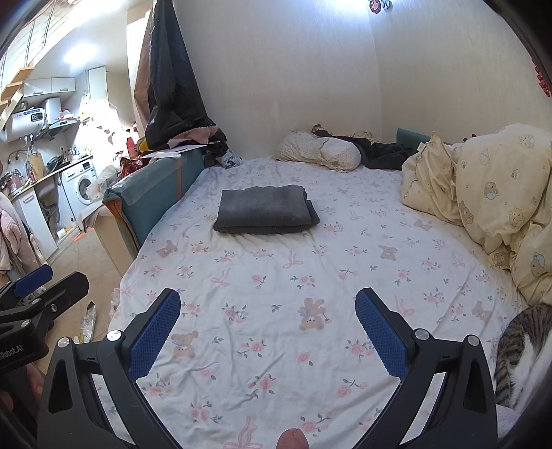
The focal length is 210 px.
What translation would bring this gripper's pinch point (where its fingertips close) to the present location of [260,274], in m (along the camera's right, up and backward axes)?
(-0.018, -0.064, -0.345)

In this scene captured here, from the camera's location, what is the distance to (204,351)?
0.306m

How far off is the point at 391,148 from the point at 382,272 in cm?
103.1

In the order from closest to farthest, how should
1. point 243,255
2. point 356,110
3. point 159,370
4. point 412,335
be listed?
point 412,335
point 159,370
point 243,255
point 356,110

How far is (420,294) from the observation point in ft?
1.103

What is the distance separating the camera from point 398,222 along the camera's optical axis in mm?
573

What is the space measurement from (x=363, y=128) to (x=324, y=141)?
614mm

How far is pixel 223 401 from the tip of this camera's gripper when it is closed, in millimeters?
241

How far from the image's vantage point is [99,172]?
218.4 centimetres

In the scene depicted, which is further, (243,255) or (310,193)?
(310,193)

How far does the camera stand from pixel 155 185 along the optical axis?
2.134ft

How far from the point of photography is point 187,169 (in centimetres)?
99.1

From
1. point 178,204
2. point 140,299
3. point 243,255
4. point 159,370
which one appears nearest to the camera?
point 159,370

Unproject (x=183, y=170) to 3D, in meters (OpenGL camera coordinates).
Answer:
(-0.401, 0.282, -0.935)

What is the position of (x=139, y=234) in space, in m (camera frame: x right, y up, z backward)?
(-0.376, -0.014, -0.544)

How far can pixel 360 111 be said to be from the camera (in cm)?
144.4

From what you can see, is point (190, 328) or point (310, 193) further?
point (310, 193)

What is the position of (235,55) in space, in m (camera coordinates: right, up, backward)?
(-0.241, 1.302, -1.185)

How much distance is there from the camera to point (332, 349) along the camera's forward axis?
0.292 metres

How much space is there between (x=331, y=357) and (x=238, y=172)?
1.106m

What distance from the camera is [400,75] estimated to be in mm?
1020

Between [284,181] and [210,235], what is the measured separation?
1.709 ft

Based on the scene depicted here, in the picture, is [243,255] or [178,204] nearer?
[243,255]

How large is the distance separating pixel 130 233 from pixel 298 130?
1426 mm

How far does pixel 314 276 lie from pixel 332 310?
0.327 ft

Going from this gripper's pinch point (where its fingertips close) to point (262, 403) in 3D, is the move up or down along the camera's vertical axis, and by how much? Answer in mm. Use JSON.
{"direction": "down", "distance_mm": 207}

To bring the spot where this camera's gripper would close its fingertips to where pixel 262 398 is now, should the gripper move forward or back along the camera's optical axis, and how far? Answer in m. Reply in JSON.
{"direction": "forward", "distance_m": 0.103}
